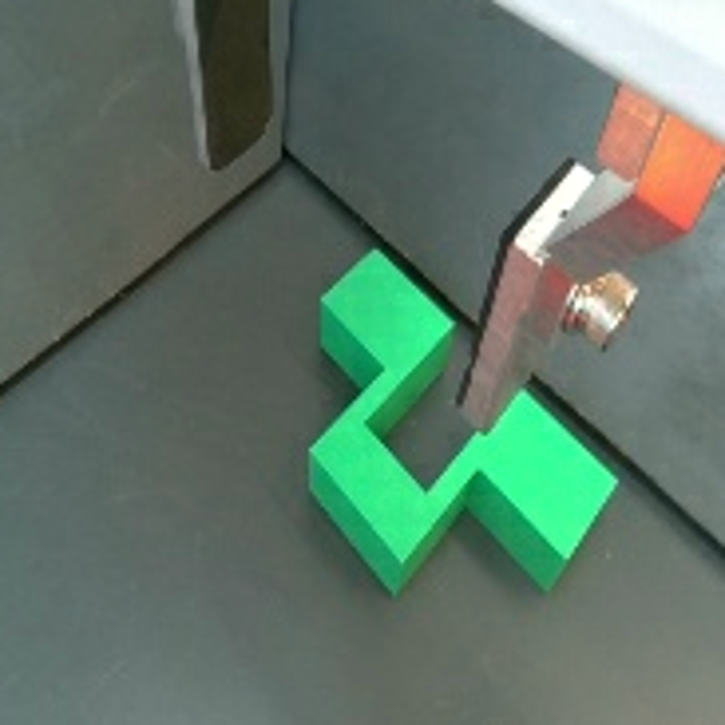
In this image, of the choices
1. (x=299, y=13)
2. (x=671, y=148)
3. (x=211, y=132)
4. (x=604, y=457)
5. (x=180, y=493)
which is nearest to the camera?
(x=671, y=148)

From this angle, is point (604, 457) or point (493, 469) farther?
point (604, 457)

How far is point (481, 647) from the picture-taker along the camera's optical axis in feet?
0.956

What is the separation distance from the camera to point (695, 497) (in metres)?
0.325

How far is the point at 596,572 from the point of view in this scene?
31.5cm

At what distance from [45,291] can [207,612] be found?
6.69 inches

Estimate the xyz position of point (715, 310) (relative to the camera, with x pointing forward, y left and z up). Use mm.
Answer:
(323, -175, 19)

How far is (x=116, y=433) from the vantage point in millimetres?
328

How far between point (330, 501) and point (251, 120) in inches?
6.60

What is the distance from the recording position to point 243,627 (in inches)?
11.26

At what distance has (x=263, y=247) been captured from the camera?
0.402 m

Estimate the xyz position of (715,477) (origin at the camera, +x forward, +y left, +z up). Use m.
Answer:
(0.321, -0.174, -0.043)

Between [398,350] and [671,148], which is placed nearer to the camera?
[671,148]

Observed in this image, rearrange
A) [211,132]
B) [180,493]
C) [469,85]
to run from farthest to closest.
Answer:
1. [469,85]
2. [180,493]
3. [211,132]

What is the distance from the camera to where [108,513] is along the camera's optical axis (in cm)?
30.6

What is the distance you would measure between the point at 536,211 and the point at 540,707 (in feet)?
0.720

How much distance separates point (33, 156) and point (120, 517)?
0.529 feet

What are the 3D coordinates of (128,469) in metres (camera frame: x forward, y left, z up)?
(0.319, 0.124, -0.043)

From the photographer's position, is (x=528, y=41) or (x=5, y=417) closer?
(x=5, y=417)

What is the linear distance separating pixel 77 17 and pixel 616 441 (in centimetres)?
34.9

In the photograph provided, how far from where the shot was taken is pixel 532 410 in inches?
12.60

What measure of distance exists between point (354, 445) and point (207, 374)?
0.102m

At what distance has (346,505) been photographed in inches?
11.58
